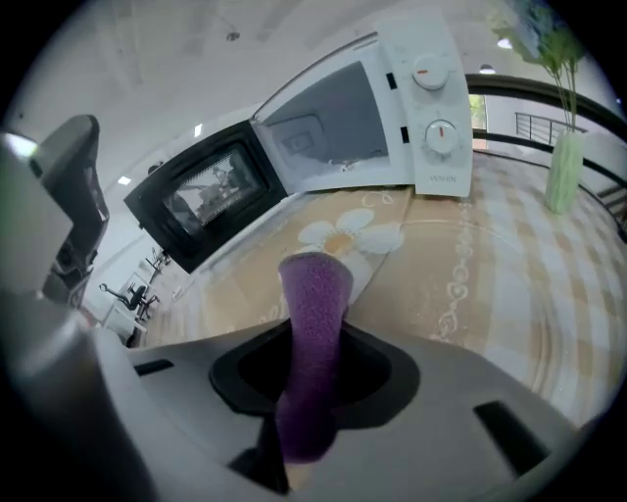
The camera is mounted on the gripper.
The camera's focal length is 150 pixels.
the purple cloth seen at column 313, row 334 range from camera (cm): 8.0
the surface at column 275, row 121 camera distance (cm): 31.5
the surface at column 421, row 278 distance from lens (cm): 11.7
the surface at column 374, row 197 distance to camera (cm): 25.9
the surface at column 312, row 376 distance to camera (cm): 7.1
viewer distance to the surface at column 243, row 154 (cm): 31.8
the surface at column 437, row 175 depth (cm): 15.4
